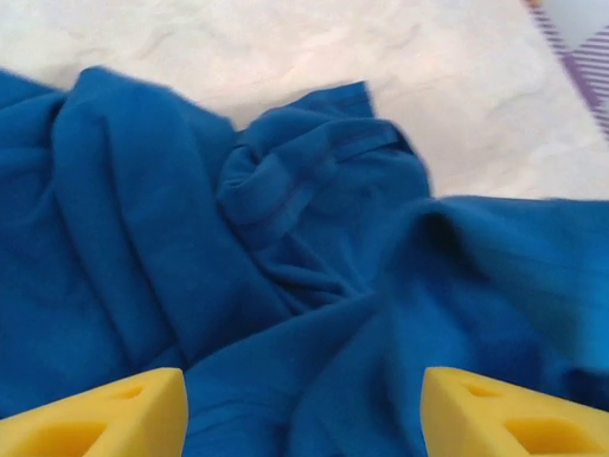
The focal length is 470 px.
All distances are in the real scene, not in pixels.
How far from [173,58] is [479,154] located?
302 millimetres

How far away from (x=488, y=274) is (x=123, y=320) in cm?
19.5

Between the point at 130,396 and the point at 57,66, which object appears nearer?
the point at 130,396

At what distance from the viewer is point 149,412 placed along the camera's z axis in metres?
0.074

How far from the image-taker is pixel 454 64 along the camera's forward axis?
19.76 inches

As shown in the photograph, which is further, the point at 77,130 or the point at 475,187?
the point at 475,187

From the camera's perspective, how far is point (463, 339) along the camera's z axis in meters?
0.121

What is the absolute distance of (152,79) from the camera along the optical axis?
327 millimetres

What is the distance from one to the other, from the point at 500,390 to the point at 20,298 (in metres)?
0.230

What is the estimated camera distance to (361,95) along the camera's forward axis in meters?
0.393

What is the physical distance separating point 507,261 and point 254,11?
370mm

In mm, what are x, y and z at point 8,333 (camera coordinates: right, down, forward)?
(-141, 50, 220)

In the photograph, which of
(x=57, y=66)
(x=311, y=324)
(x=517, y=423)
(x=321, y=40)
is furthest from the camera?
(x=321, y=40)

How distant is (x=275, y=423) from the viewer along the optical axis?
0.611ft

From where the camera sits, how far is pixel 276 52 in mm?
391

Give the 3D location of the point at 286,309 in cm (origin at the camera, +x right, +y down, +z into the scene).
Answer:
(-1.0, 4.3, 24.6)

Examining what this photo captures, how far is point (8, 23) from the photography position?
0.970ft

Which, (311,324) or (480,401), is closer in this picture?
(480,401)

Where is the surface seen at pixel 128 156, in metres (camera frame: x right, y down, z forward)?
(-0.090, -0.037, 0.237)

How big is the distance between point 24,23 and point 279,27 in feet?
0.647

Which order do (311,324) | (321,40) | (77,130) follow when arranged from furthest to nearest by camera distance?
(321,40), (77,130), (311,324)

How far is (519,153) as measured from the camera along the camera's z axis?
0.494 metres

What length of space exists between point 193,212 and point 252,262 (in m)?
0.041
